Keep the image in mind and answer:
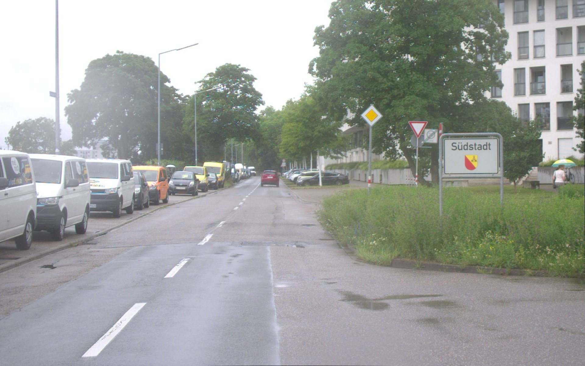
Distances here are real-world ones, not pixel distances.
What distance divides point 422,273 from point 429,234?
62cm

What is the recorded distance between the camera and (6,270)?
17098mm

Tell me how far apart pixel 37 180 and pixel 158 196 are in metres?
23.4

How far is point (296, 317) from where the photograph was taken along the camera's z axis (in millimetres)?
10606

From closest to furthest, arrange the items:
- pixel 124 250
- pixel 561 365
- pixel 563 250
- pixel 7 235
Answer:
1. pixel 561 365
2. pixel 563 250
3. pixel 7 235
4. pixel 124 250

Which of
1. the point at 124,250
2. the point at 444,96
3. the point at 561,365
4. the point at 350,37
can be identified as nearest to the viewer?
the point at 561,365

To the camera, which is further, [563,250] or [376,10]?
[376,10]

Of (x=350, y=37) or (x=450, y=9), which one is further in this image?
(x=350, y=37)

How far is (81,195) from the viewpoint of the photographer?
81.8ft

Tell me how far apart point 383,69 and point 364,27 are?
2440 mm

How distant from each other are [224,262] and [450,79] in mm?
40559

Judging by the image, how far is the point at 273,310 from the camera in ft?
36.3

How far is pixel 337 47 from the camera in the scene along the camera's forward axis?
57.1 meters

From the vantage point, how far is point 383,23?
184 ft

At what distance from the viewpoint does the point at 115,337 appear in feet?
30.5

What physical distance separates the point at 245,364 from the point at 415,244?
880 cm

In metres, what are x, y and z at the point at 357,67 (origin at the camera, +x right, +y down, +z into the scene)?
(3.47, -5.75, 54.10)

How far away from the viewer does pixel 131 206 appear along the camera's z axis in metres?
35.6

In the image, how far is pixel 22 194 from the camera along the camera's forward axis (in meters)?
19.7

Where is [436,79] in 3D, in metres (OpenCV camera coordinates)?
(7.86, -5.31, 56.16)

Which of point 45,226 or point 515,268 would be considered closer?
point 515,268

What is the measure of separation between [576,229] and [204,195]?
4715cm

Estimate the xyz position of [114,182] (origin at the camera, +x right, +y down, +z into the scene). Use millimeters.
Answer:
(-5854, 110, 34770)
